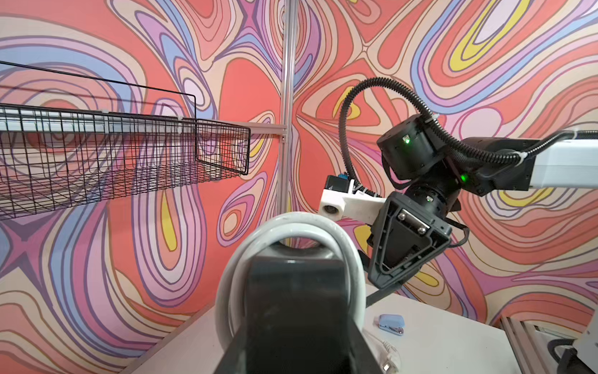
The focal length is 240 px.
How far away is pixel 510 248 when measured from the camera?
652 millimetres

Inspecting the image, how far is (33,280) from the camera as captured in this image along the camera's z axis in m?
0.355

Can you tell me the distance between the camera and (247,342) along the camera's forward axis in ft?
0.235

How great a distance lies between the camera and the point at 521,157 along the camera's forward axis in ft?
0.911

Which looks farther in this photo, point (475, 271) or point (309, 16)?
point (309, 16)

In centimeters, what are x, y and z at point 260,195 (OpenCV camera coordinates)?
(-13.7, 2.8, 84.4)

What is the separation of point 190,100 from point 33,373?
52.5 centimetres

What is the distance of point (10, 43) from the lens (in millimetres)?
313

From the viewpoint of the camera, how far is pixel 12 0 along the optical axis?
1.019ft

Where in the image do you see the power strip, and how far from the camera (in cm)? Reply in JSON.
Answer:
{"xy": [391, 359], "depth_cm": 50.7}

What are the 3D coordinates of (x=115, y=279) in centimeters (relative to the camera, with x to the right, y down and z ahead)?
(-35.6, 16.8, 45.7)

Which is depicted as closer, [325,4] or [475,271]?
[475,271]

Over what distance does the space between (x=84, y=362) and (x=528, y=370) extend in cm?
89.0

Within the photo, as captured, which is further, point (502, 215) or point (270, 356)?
point (502, 215)

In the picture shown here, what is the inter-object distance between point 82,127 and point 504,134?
2.892ft

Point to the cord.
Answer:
(302,230)

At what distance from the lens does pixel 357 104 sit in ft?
2.533

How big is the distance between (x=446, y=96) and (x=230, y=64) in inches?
23.03

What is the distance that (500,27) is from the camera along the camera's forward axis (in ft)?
1.938
